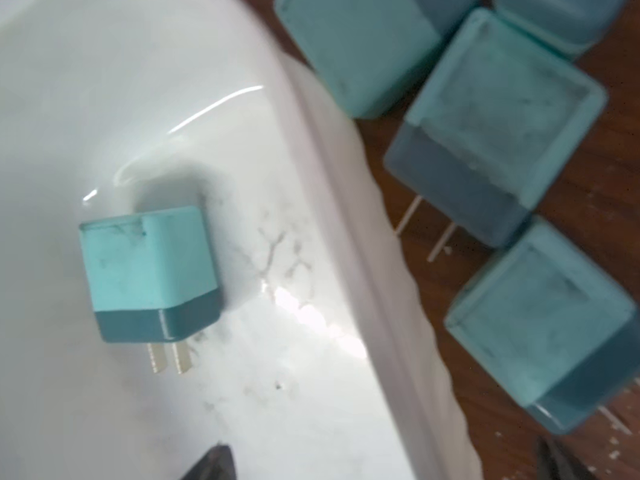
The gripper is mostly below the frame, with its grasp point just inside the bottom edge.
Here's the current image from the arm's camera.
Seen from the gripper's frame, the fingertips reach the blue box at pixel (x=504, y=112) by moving 35 mm right, 69 mm up and 42 mm forward.
